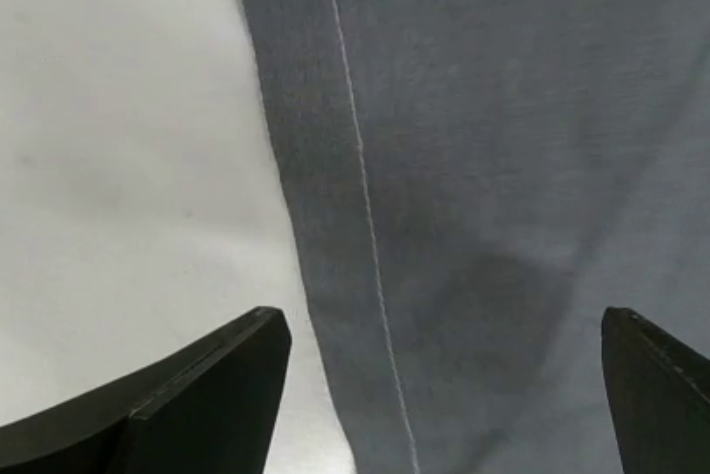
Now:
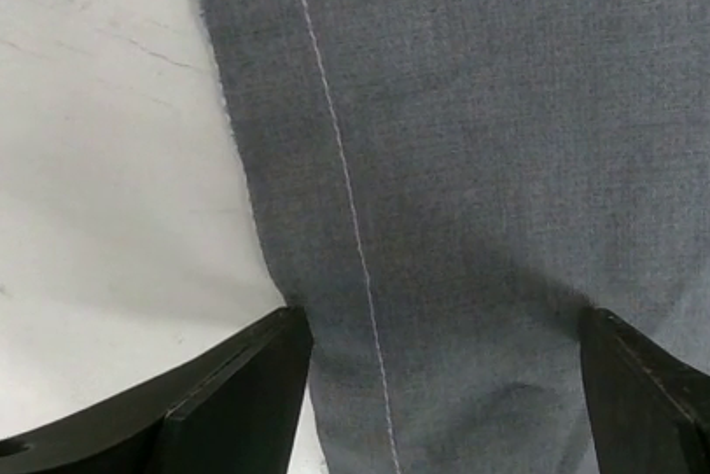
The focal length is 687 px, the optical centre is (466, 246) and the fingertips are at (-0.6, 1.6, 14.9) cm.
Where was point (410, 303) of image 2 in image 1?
[399, 176]
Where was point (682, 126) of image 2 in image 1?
[641, 4]
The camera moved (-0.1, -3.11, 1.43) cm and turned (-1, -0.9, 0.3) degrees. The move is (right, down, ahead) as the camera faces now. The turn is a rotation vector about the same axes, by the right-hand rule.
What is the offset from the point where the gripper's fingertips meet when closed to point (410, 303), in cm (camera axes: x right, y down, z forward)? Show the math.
Match in image 1: (399, 176)
Lens distortion: small
Corrected for the turn = (399, 176) rotated by (1, 0.9, -0.3) degrees = (409, 164)
Shift in y = 164 − 303 = -139 px
Pixels from centre = 164 − 246 = -82 px
Depth = (focal length × move down − pixels from centre × move ahead) ÷ shift = (687 × (-3.11) − (-82) × 1.43) ÷ (-139) = (-2136.57 − (-117.26)) ÷ (-139) = -2019.31 ÷ (-139) = 14.5 cm
Right of the camera = (x − centre x) × depth ÷ focal length = (410 − 466) × 14.5 ÷ 687 = -1.2 cm
Down from the camera = (y − centre y) × depth ÷ focal length = (303 − 246) × 14.5 ÷ 687 = 1.2 cm
Offset = (right, down, depth) − fingertips = (-1.2, 1.2, 14.5) − (-0.6, 1.6, 14.9) = (-0.6, -0.4, -0.4) cm
Between the fingers? yes
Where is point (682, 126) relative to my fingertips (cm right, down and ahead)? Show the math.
Match in image 1: (641, 4)
Lens distortion: small
Corrected for the turn = (641, 4) rotated by (1, 0.9, -0.3) degrees = (652, -12)
Shift in y = -12 − 126 = -138 px
Pixels from centre = -12 − 246 = -258 px
Depth = (focal length × move down − pixels from centre × move ahead) ÷ shift = (687 × (-3.11) − (-258) × 1.43) ÷ (-138) = (-2136.57 − (-368.94)) ÷ (-138) = -1767.63 ÷ (-138) = 12.8 cm
Right of the camera = (x − centre x) × depth ÷ focal length = (682 − 466) × 12.8 ÷ 687 = 4.0 cm
Down from the camera = (y − centre y) × depth ÷ focal length = (126 − 246) × 12.8 ÷ 687 = -2.2 cm
Offset = (right, down, depth) − fingertips = (4.0, -2.2, 12.8) − (-0.6, 1.6, 14.9) = (4.6, -3.8, -2.1) cm
Between the fingers? no
